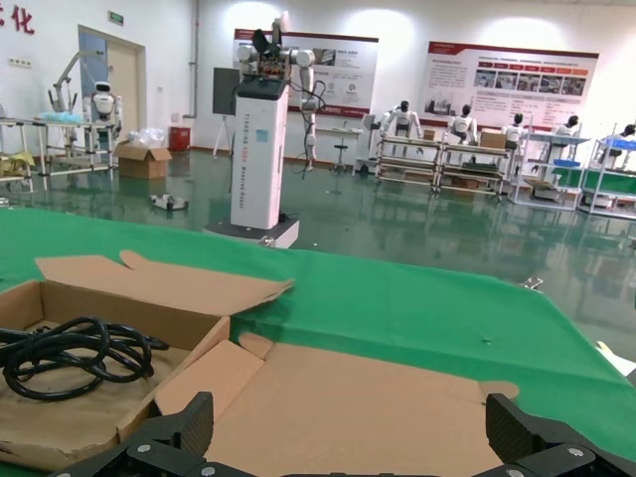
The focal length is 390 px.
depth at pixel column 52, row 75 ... 502 cm.
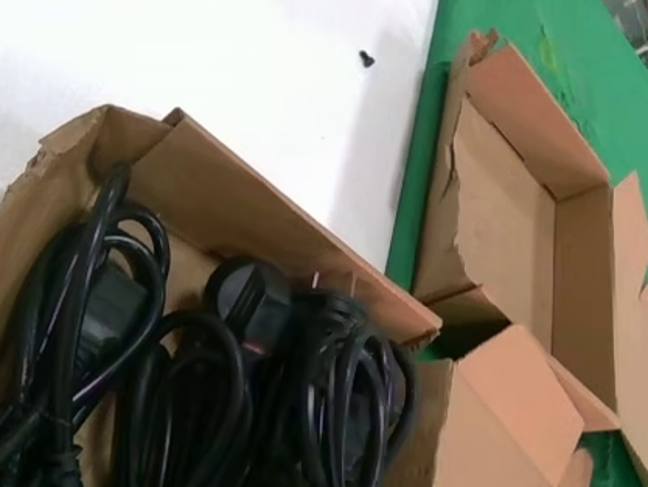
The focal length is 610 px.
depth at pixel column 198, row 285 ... 28 cm.
